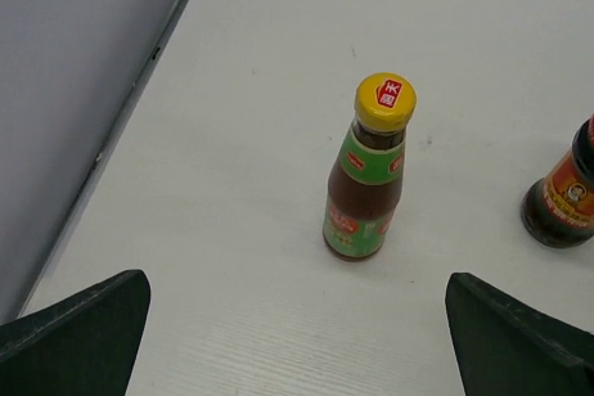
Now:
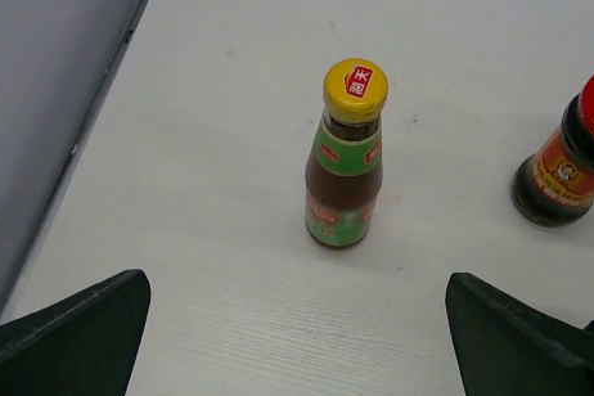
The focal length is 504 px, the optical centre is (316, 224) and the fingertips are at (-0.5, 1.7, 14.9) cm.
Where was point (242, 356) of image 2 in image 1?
[257, 360]
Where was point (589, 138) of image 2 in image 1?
out of view
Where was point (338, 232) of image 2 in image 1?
[356, 242]
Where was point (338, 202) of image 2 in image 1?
[359, 211]
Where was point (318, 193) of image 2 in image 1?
[340, 201]
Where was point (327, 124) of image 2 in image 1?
[355, 132]
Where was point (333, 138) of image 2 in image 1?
[361, 146]
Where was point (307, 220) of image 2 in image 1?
[326, 231]
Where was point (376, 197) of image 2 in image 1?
[394, 209]
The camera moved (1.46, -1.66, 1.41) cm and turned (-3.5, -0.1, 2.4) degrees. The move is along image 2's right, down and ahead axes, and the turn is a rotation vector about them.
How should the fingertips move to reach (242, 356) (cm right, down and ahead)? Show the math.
In image 1: (257, 360)
Lens distortion: small
With the camera's turn undone = (257, 360) rotated by (3.5, 0.1, -2.4) degrees = (264, 330)
Parallax in y = 330 − 356 = -26 px
Pixels from centre = 330 − 224 = 106 px
Depth = (focal length × move down − pixels from centre × move ahead) / parallax = (504 × (-1.66) − 106 × 1.41) / (-26) = (-836.64 − 149.46) / (-26) = -986.1 / (-26) = 37.9 cm
Right of the camera = (x − centre x) × depth / focal length = (242 − 316) × 37.9 / 504 = -5.6 cm
Down from the camera = (y − centre y) × depth / focal length = (356 − 224) × 37.9 / 504 = 9.9 cm
From the fingertips = (right, down, depth) − fingertips = (-5.6, 9.9, 37.9) − (-0.5, 1.7, 14.9) = (-5.1, 8.2, 23.0) cm
Would the fingertips close on that exact spot? no
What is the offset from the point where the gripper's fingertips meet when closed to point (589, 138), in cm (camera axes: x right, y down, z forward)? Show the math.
In image 1: out of view, so can't triangulate
Estimated depth ≈ 31.6 cm
Right of the camera ≈ 17.3 cm
Down from the camera ≈ -5.4 cm
From the fingertips = (right, down, depth) − fingertips = (17.3, -5.4, 31.6) − (-0.5, 1.7, 14.9) = (17.8, -7.1, 16.7) cm
Would the fingertips close on that exact spot? no
